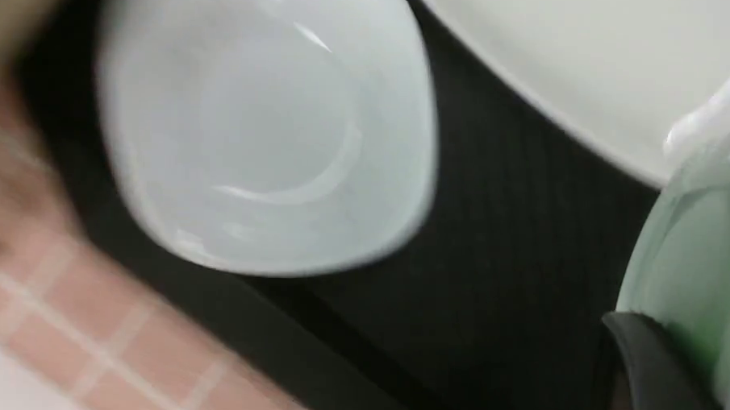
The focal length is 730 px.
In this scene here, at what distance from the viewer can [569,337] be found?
0.342 meters

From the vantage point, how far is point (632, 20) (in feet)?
1.098

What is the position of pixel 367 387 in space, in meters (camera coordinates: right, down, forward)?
(0.001, 0.076, 0.306)

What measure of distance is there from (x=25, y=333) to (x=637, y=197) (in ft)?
0.914

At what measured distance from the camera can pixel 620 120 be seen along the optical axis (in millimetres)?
336

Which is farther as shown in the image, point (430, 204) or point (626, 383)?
point (430, 204)

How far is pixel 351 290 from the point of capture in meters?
0.326

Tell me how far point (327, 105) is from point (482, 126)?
72 millimetres

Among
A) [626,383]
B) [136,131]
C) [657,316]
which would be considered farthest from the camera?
[136,131]

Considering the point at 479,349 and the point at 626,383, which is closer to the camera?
the point at 626,383

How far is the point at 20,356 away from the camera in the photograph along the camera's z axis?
311 millimetres

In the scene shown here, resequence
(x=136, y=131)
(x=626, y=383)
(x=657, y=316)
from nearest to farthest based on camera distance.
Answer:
(x=626, y=383)
(x=657, y=316)
(x=136, y=131)

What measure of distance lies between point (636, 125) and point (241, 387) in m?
0.216

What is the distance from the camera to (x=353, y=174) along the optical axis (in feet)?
1.048

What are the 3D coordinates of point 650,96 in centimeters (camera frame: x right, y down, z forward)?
(13.4, -5.1, 33.8)

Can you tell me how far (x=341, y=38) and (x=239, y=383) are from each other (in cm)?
15.7

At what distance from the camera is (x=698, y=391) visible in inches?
3.76

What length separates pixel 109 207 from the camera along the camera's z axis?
0.991 ft

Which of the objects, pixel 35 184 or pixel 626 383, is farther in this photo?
pixel 35 184

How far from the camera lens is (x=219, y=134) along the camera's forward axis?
308mm

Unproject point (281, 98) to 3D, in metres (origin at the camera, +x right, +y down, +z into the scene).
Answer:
(-0.036, -0.046, 0.314)

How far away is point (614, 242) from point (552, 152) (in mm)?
52

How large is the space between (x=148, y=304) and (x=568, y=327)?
190 mm
